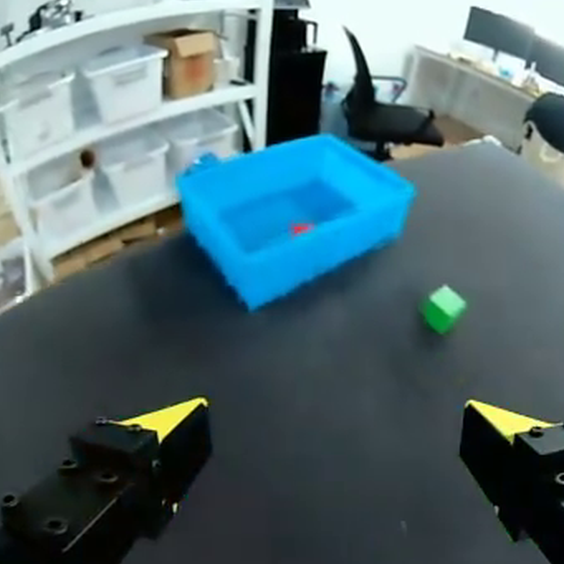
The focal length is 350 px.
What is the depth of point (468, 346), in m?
0.334
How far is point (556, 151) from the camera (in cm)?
136.0
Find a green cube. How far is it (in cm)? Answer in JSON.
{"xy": [445, 306], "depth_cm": 32.9}
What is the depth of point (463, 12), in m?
2.290
